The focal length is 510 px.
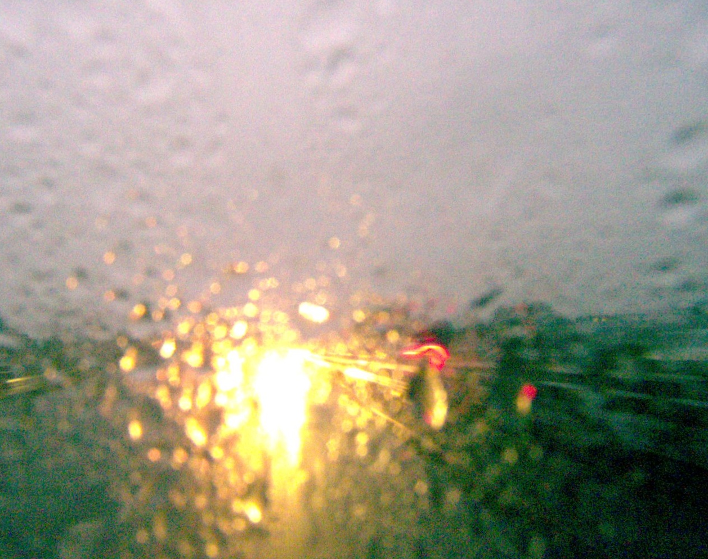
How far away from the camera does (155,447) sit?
8265 mm

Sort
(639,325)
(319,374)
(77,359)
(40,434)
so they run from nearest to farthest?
(40,434) < (319,374) < (77,359) < (639,325)

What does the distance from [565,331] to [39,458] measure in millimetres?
83466

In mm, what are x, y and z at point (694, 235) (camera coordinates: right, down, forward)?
(1260, -140, 2239)

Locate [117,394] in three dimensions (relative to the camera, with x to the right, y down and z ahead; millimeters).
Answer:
(-9366, 4471, 18505)

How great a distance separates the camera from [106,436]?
922 cm

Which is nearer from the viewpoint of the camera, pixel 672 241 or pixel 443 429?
pixel 672 241

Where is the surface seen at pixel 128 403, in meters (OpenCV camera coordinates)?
(-7.34, 3.95, 15.20)

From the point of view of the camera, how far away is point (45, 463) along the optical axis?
6.94 meters

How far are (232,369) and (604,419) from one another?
35.4 meters

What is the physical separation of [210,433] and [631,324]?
8376 centimetres

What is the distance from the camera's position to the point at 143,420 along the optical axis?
1141 centimetres

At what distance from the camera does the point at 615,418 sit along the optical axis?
4.71 metres

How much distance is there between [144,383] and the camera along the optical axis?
953 inches

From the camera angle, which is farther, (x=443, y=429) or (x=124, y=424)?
(x=124, y=424)

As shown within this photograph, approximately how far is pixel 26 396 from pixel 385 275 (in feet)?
66.2

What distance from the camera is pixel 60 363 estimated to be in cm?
3470

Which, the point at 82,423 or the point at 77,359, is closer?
the point at 82,423

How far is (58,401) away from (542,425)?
15797mm

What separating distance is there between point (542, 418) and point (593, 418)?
3964 millimetres

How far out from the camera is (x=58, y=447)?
26.8ft

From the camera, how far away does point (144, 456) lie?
7399mm

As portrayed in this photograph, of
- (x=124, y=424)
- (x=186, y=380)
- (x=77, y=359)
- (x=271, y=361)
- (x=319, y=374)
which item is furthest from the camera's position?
(x=77, y=359)
